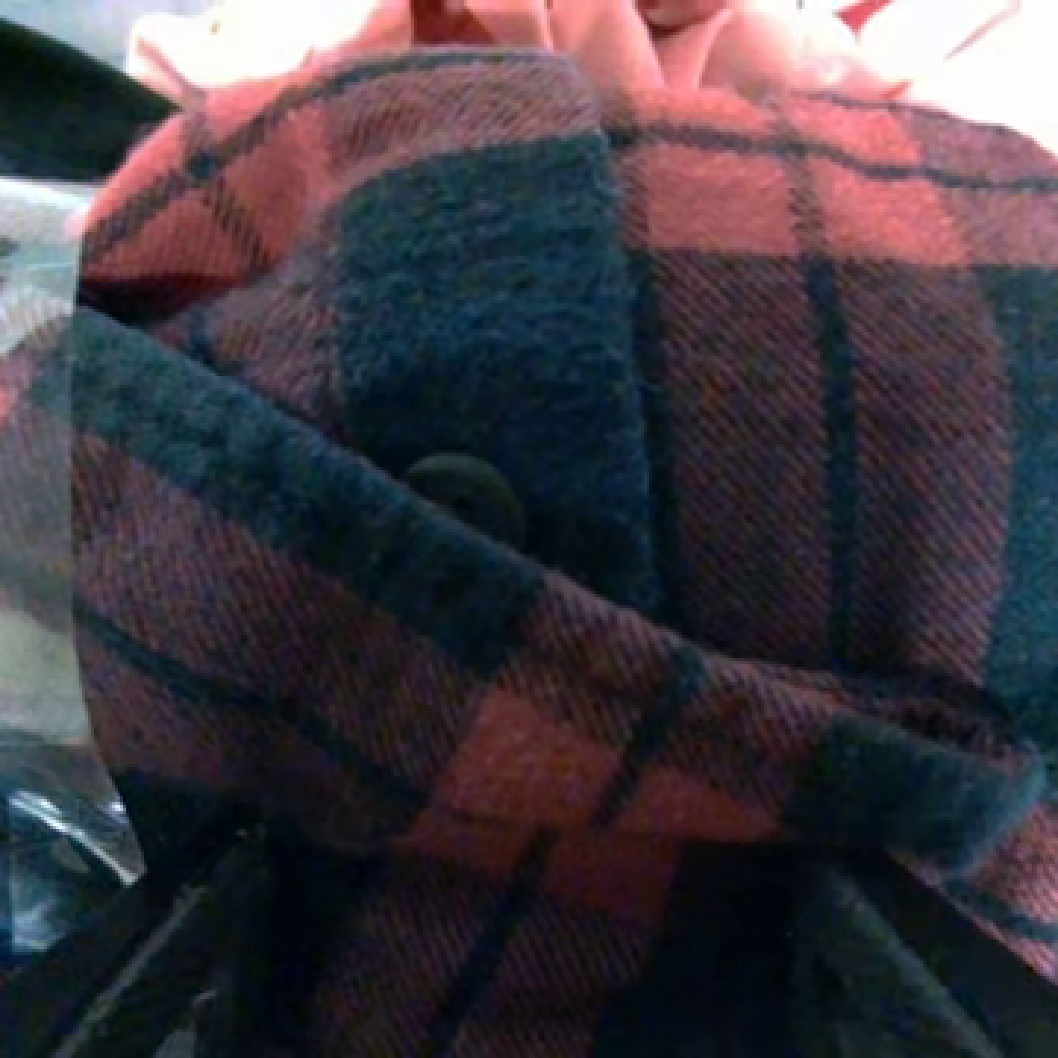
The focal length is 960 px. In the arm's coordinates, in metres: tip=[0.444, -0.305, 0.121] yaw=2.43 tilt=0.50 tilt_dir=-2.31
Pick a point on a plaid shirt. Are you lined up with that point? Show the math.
Plaid shirt: pixel (739, 380)
Spot straight below the gripper: (500, 869)
Error right in the image ≈ 0.020 m
Error up in the image ≈ 0.046 m
Image right, in the arm's axes = (cos(yaw), sin(yaw)) = (cos(2.43), sin(2.43)) = (-0.757, 0.653)
Image up, in the arm's axes = (-sin(yaw), cos(yaw)) = (-0.653, -0.757)
Move = error right * image right + error up * image up = 0.020 * (-0.757, 0.653) + 0.046 * (-0.653, -0.757) = (-0.045, -0.022) m
Goal = tip + move = (0.444, -0.305) + (-0.045, -0.022) = (0.399, -0.327) m
Distance to move = sqrt((-0.045)^2 + (-0.022)^2) = 0.050 m
Lined up (within 0.02 m)? 0.050 >= 0.02, so no
